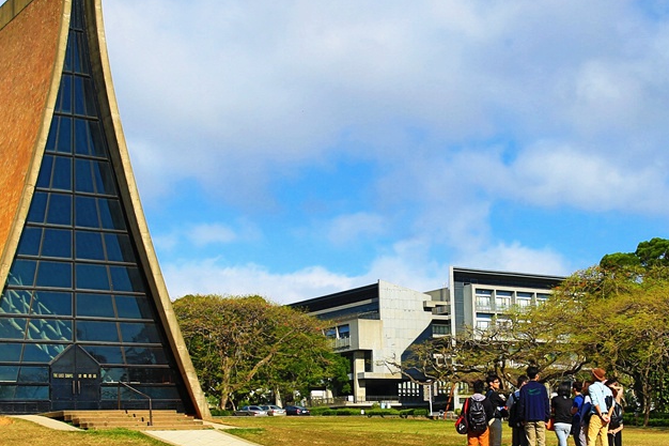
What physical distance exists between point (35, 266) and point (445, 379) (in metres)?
34.7

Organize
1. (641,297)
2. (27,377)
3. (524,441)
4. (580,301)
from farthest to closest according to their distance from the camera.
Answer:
(580,301) > (641,297) > (27,377) > (524,441)

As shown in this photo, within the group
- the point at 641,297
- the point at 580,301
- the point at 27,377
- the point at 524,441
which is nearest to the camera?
the point at 524,441

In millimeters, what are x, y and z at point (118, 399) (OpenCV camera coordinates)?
(-5840, 4759, 26260)

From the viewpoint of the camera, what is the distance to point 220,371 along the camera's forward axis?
57.4 metres

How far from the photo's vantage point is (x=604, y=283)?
179 ft

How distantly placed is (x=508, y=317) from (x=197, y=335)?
17.6m

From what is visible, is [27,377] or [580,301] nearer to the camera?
[27,377]

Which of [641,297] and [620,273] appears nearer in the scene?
[641,297]

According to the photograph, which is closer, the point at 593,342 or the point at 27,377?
the point at 27,377

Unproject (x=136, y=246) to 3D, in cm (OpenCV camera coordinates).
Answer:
(-566, 67, 2796)

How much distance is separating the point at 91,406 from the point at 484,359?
33364 millimetres

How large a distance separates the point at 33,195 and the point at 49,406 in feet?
19.2

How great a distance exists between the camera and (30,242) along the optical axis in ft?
86.9

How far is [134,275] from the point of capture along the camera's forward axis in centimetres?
2779

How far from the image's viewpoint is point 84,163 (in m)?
28.3

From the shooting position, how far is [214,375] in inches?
2267

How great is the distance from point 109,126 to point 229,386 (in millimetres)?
30650

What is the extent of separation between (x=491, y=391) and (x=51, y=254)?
15701mm

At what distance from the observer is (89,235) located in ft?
90.7

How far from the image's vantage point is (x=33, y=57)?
1121 inches

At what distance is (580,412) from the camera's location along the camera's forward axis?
1547 centimetres

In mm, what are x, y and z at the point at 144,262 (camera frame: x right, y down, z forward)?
(-5334, 1112, 27529)
